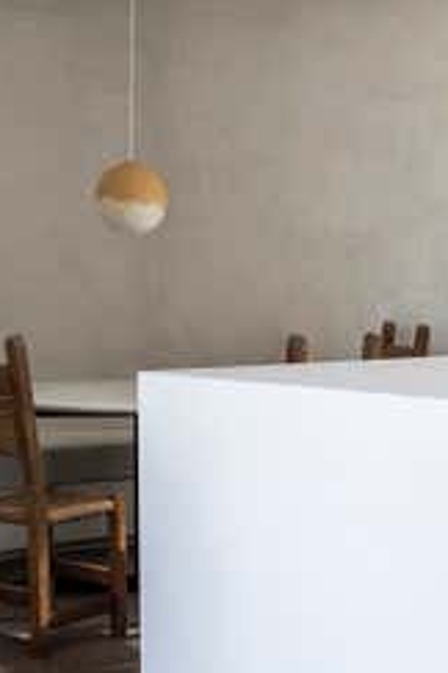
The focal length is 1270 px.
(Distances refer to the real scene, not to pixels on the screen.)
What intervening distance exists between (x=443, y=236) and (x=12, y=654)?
271cm

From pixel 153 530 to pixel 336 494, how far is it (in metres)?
0.61

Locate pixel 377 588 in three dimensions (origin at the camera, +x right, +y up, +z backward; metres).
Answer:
(0.25, -0.41, -2.07)

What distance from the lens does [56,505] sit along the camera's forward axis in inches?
148

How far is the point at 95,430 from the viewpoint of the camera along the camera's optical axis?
541 centimetres

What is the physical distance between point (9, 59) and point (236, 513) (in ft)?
12.3

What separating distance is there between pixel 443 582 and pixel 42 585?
1.93 meters

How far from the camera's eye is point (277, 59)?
5760 millimetres

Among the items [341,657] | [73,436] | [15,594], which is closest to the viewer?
[341,657]

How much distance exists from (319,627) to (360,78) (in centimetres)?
383

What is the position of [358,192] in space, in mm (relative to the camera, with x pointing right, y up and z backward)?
(602, 646, -5647)

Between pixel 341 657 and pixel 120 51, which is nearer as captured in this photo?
pixel 341 657

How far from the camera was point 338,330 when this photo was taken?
5.69 m

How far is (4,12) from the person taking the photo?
222 inches

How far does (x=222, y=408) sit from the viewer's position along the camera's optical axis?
2.44 m

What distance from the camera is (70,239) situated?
19.1 feet

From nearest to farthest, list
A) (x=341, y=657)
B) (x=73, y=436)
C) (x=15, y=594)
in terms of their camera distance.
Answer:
(x=341, y=657), (x=15, y=594), (x=73, y=436)

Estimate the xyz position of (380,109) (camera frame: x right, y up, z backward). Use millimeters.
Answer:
(697, 1013, -5595)

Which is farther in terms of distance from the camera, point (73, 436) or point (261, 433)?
point (73, 436)

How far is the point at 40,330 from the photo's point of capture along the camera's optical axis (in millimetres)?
5796

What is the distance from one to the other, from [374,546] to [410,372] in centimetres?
56

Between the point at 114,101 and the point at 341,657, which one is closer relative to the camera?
the point at 341,657

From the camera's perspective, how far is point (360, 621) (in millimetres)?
2109
